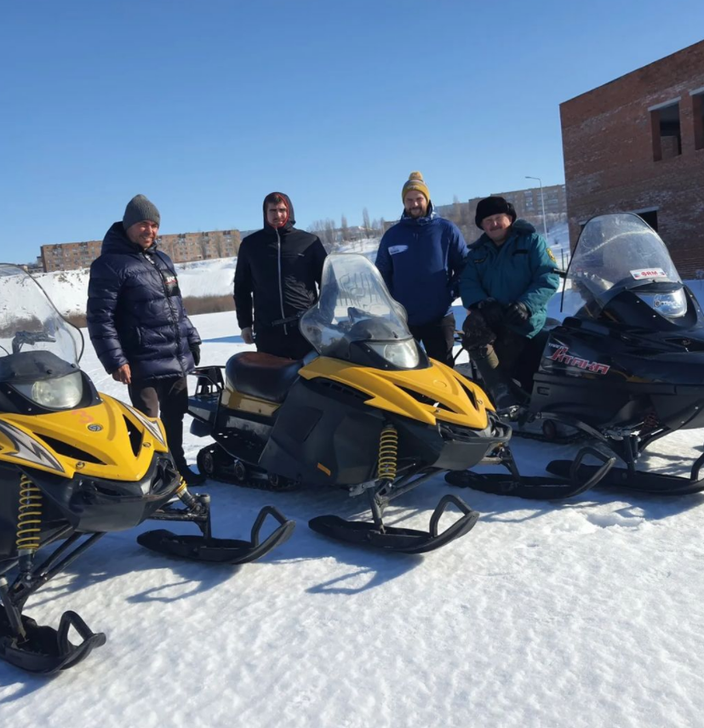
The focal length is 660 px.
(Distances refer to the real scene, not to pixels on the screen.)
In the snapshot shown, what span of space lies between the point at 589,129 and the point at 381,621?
1012 inches

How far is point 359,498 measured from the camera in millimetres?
3629

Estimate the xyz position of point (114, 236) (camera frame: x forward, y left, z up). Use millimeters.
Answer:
(3744, 1340, 718)

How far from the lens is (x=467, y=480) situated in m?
3.59

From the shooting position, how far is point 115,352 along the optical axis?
356cm

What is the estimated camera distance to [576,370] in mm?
3732

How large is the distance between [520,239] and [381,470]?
207 cm

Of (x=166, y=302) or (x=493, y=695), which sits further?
(x=166, y=302)

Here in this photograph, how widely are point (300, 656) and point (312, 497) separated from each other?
1570mm

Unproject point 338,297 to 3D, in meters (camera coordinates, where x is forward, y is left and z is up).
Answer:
(3.42, 0.07, 0.34)

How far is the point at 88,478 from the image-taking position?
2365 millimetres

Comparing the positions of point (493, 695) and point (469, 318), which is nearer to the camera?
point (493, 695)

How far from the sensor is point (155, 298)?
147 inches

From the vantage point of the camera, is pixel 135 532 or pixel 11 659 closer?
pixel 11 659

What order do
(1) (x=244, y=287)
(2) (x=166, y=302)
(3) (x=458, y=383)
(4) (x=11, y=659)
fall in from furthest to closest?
(1) (x=244, y=287) > (2) (x=166, y=302) > (3) (x=458, y=383) > (4) (x=11, y=659)

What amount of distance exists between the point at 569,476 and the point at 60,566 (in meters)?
2.34

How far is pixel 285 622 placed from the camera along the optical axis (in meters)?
2.37

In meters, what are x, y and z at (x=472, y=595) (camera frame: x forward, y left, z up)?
(2.44, -0.44, -0.85)

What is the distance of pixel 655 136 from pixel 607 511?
74.5 feet

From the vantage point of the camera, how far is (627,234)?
4004 mm

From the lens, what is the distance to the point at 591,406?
3.66 metres

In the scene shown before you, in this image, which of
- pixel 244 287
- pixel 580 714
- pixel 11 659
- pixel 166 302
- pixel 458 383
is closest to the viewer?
pixel 580 714

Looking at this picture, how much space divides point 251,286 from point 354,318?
1423mm
